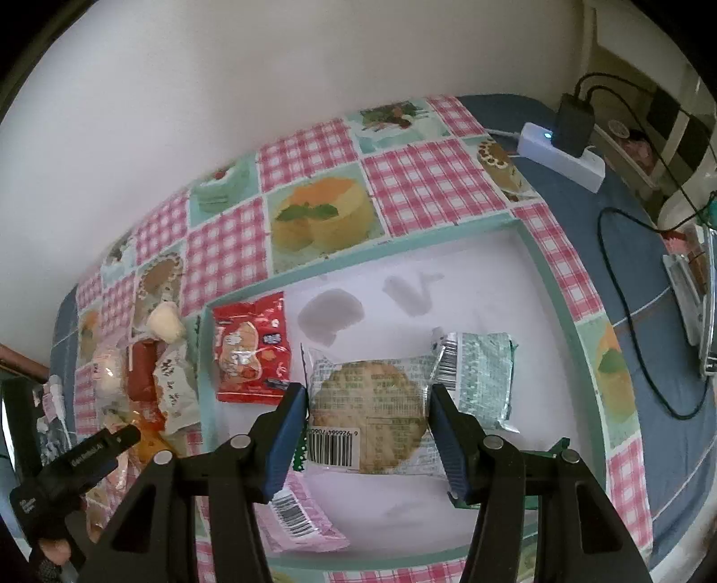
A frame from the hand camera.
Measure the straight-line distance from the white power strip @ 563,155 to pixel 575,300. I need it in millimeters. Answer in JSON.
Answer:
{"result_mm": 177}
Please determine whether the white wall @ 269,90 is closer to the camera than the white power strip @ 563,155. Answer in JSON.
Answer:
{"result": false}
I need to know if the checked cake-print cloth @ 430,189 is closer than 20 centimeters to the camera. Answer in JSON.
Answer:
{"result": false}
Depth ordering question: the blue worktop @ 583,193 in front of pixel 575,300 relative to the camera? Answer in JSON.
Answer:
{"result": false}
